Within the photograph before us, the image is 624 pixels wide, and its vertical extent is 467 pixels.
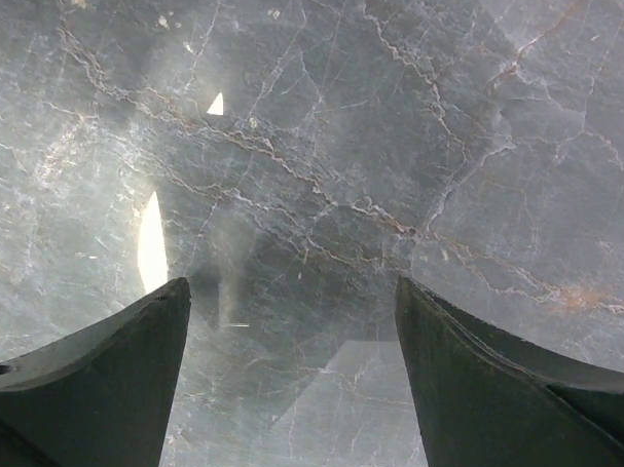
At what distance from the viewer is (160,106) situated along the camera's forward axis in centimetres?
14.2

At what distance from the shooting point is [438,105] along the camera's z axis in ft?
0.475

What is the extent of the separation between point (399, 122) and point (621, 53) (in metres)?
0.073

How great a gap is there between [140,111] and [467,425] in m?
0.128

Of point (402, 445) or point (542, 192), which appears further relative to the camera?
point (402, 445)

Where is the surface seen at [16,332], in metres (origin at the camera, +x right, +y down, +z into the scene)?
(-0.108, 0.036, 0.157)

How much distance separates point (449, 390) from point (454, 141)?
83 millimetres

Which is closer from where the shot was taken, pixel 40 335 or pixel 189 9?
pixel 189 9

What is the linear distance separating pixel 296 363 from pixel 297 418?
0.076 feet

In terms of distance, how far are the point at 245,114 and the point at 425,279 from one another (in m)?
0.084

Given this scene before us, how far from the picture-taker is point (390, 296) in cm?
15.9

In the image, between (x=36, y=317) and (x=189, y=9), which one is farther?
(x=36, y=317)

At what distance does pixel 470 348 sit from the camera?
8.8cm

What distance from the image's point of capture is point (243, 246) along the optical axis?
0.503ft

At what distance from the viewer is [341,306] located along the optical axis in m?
0.160

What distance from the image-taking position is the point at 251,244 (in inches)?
6.03

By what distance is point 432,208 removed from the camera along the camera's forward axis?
0.153m

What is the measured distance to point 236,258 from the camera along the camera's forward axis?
15.4cm

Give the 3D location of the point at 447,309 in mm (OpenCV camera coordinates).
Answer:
(34, 19, 112)

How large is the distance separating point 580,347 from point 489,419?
0.112 meters

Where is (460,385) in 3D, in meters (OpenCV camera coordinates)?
(0.030, 0.031, 0.092)
